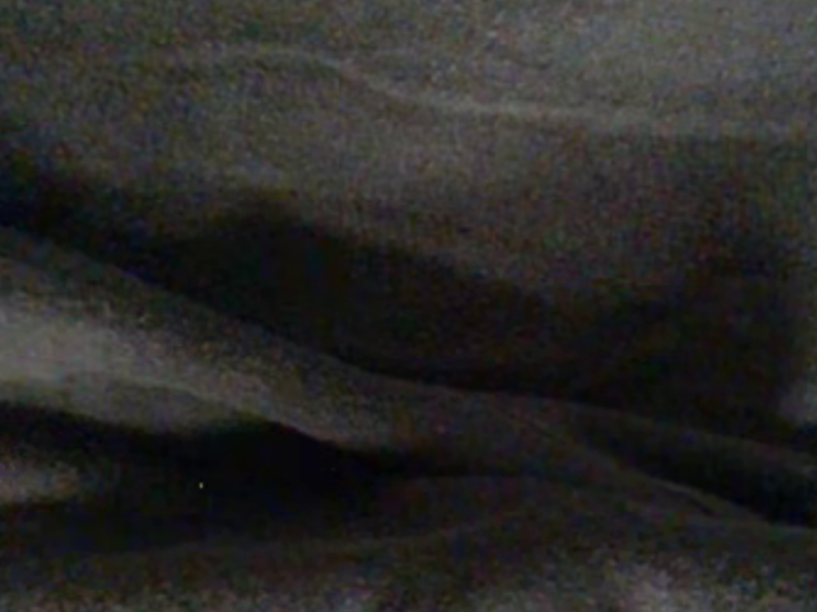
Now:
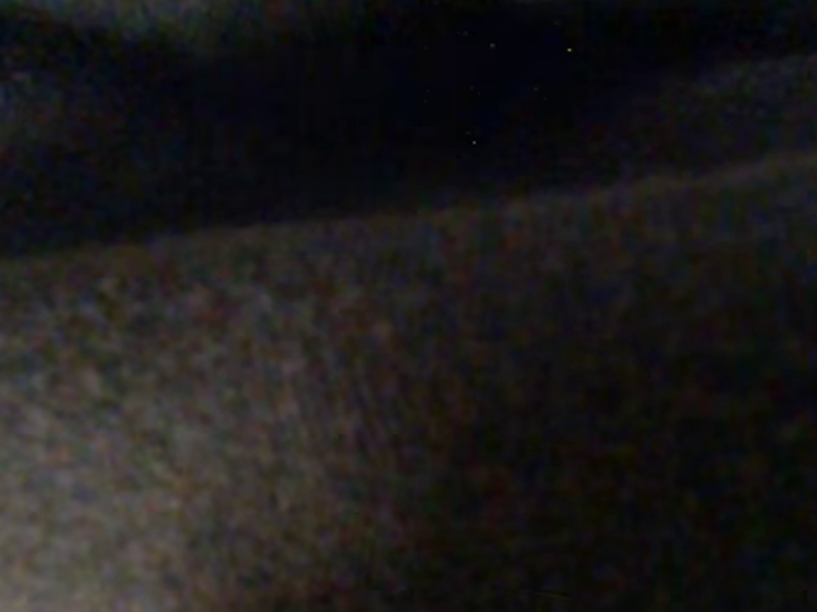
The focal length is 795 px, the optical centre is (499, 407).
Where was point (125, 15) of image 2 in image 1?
[151, 412]
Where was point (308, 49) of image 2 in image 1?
[246, 425]
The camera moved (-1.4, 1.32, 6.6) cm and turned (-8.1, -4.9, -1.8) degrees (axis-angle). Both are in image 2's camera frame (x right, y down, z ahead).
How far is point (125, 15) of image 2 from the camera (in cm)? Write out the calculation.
Match in image 1: (151, 412)
Lens distortion: small
Corrected for the turn = (151, 412) rotated by (8.1, 4.9, 1.8) degrees = (228, 291)
Parallax in y = 291 - 15 = 276 px
Pixels from centre = 291 - 407 = -116 px
Depth = (focal length * move down - pixels from centre * move ahead) / parallax = (795 * 1.32 - (-116) * 6.6) / 276 = (1049.4 - (-765.6)) / 276 = 1815 / 276 = 6.6 cm
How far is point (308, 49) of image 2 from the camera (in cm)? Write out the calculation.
Match in image 1: (246, 425)
Lens distortion: small
Corrected for the turn = (246, 425) rotated by (8.1, 4.9, 1.8) degrees = (319, 306)
Parallax in y = 306 - 49 = 257 px
Pixels from centre = 306 - 407 = -101 px
Depth = (focal length * move down - pixels from centre * move ahead) / parallax = (795 * 1.32 - (-101) * 6.6) / 257 = (1049.4 - (-666.6)) / 257 = 1716 / 257 = 6.7 cm
